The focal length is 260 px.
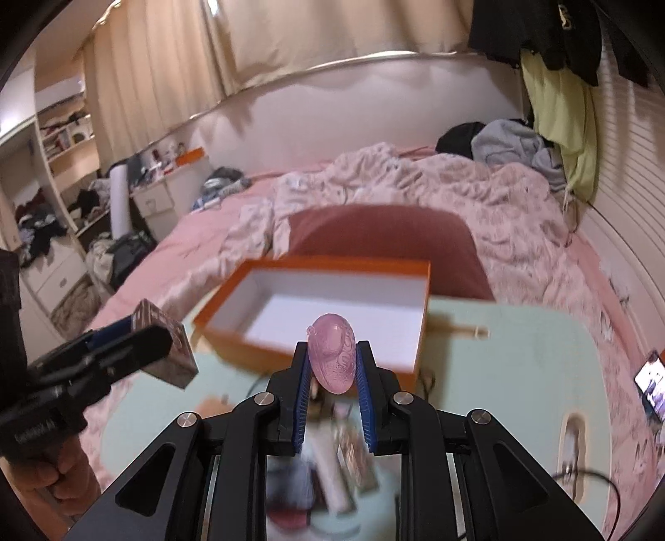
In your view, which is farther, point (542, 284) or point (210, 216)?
point (210, 216)

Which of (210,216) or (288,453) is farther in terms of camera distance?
(210,216)

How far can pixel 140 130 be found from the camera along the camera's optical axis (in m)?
1.225

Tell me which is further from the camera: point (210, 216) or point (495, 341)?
point (210, 216)

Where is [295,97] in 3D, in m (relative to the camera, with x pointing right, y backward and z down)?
(-0.192, -1.073, -0.973)

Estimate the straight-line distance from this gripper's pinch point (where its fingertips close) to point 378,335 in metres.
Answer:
0.156

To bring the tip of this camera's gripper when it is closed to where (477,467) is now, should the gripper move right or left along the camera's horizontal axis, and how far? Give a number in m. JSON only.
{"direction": "right", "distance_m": 0.038}

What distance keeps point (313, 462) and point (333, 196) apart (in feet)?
2.804

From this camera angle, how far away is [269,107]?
1.138m

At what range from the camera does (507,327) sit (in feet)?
0.784

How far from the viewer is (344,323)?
0.128m

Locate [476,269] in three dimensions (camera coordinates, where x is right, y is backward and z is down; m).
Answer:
(0.196, -0.308, -0.019)

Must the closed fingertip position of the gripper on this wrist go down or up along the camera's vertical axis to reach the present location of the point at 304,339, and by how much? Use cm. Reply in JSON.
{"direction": "down", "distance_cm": 2.9}

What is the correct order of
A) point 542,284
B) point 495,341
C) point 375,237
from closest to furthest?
1. point 495,341
2. point 375,237
3. point 542,284

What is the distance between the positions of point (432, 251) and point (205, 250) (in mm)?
876

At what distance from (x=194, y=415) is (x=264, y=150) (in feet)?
5.070

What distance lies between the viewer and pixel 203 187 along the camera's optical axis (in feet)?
4.525

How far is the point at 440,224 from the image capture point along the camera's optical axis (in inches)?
13.41

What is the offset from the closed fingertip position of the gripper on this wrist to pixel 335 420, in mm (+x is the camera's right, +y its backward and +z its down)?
(2, -81, 88)

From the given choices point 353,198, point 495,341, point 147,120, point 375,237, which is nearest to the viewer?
point 495,341

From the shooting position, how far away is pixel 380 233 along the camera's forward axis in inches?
13.23

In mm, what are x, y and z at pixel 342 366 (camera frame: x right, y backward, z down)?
(5, -117, 39)

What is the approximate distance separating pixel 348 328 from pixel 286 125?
1.408 metres

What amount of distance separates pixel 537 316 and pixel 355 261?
235mm

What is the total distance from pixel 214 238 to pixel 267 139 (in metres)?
0.708

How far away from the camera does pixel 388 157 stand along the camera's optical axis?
2.712 feet

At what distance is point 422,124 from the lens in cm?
101.6
